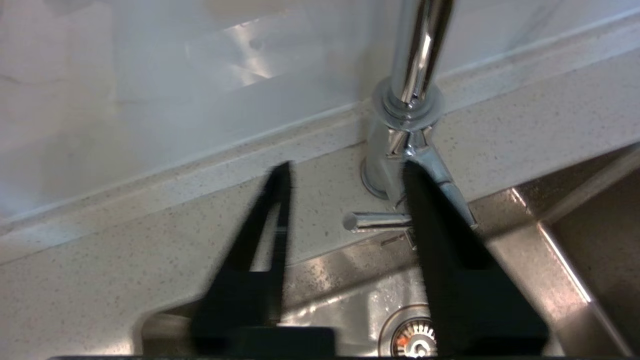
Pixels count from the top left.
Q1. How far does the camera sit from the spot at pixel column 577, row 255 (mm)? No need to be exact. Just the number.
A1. 424

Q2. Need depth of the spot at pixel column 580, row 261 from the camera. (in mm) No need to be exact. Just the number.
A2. 422

